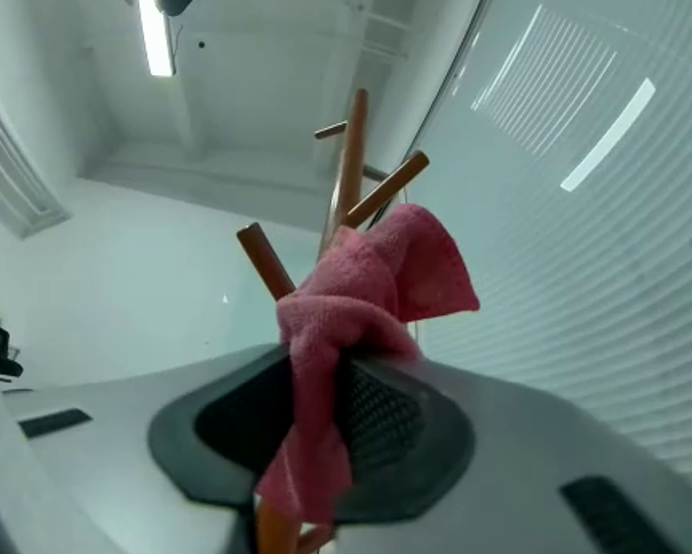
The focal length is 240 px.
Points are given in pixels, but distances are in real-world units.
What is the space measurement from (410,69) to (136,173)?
2.356m

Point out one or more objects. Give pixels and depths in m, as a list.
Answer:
- pole (350,162): 0.262 m
- cloth (354,293): 0.106 m

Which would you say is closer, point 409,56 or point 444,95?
point 444,95

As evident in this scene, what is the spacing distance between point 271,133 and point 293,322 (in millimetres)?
2252

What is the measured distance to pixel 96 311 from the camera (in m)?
1.118

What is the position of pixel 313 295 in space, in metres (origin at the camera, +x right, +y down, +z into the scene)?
(-0.014, 0.008, 0.107)

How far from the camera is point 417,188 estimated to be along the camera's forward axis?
913mm

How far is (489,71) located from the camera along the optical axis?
1.578ft

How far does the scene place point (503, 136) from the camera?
0.475 metres

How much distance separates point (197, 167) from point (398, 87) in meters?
1.797

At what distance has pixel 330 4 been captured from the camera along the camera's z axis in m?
0.906

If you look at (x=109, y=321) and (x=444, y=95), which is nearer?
(x=444, y=95)

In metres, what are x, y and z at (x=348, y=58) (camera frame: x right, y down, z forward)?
(0.061, -1.455, 1.217)

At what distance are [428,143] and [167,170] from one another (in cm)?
214.7

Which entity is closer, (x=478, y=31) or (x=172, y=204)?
(x=478, y=31)

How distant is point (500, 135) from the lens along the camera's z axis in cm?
48.5

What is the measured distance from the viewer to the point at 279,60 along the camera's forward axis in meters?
1.251

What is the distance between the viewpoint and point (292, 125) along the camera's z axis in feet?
5.804
